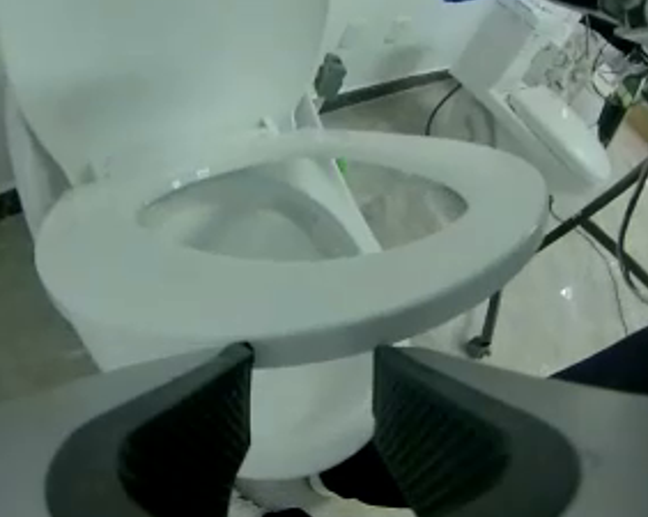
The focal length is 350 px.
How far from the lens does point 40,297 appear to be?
618mm

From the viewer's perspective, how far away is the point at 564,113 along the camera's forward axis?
3.149 ft

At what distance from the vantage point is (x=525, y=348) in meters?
1.11

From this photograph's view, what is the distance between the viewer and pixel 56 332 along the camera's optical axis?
23.95 inches

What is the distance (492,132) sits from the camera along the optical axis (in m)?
1.11

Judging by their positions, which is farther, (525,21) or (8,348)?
(525,21)

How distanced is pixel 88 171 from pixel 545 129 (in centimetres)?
113.6

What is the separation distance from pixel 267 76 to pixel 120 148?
0.21 metres

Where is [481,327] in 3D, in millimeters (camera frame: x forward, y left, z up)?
(1110, -511, -238)

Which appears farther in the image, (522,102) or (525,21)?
(522,102)

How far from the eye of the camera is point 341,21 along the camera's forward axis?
2.697 ft

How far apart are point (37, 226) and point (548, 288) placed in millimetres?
1509

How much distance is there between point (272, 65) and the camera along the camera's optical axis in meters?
0.40

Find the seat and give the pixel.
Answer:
(334, 260)

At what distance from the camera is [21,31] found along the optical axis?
191mm

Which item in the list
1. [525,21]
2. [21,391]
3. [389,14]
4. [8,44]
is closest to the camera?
[8,44]

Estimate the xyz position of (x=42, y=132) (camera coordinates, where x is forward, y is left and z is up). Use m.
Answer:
(0.270, 0.282, 0.113)

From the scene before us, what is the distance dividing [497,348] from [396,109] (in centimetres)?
103.1
